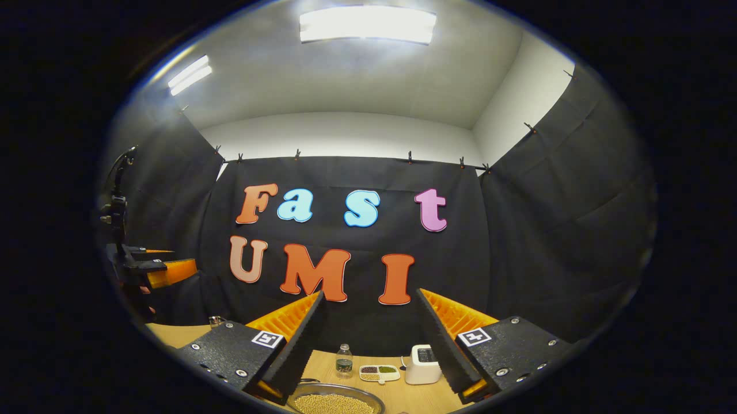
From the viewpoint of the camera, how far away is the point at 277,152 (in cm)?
194.6

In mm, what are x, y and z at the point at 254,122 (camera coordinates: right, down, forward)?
(-1778, -1557, 2143)

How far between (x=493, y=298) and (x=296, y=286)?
0.99m

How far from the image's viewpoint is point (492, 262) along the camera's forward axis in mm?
759

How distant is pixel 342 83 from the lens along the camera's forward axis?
1.72 metres

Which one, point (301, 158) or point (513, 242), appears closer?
point (513, 242)

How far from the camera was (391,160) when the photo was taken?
3.533ft

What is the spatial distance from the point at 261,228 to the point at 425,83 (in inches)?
89.02

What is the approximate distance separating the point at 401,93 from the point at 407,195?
5.781 feet

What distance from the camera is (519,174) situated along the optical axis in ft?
2.27

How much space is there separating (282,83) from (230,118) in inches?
55.16

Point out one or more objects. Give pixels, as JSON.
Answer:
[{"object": "bottle", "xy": [343, 360]}, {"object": "white toaster", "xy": [422, 364]}, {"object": "pot", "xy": [334, 401]}, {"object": "small divided dish", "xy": [380, 374]}]

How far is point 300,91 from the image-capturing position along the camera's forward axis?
1820 mm

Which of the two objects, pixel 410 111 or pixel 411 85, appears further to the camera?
pixel 410 111

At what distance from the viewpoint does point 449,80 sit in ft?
4.60

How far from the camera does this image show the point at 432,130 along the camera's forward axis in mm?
2111

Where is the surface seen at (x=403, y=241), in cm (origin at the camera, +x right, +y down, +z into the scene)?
(16.9, 17.1, 88.2)

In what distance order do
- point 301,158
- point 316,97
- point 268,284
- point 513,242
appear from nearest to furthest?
point 513,242 → point 268,284 → point 301,158 → point 316,97
